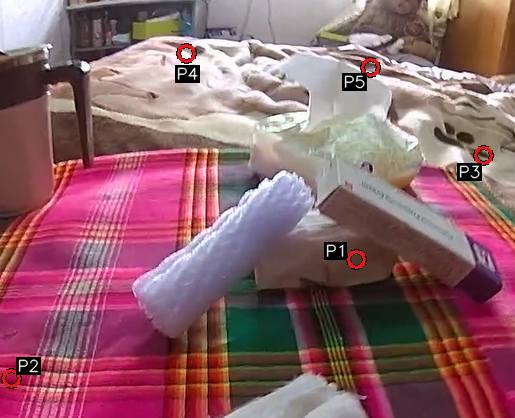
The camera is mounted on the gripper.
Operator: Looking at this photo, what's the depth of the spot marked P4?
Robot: 134 centimeters
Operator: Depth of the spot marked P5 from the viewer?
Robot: 139 centimeters
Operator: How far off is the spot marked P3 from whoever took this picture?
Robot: 76 centimeters
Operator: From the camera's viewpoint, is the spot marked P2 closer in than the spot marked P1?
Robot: yes
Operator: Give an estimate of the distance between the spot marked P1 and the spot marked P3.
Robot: 64 centimeters
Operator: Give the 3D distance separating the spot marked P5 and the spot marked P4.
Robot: 59 centimeters
